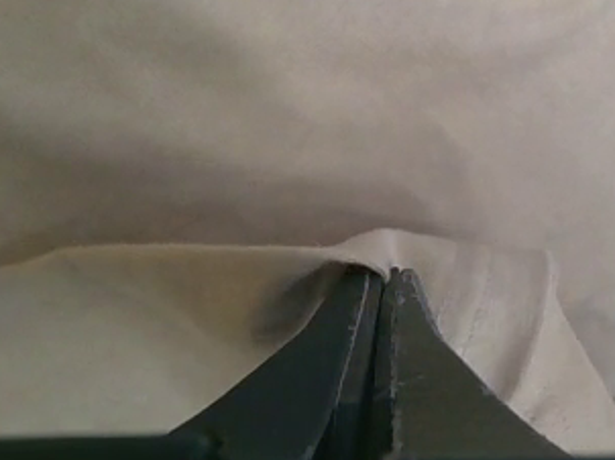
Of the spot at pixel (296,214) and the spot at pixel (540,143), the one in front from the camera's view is the spot at pixel (296,214).
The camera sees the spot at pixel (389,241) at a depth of 209 mm.
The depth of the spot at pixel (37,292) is 169 mm.
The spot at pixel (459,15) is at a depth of 195 mm.
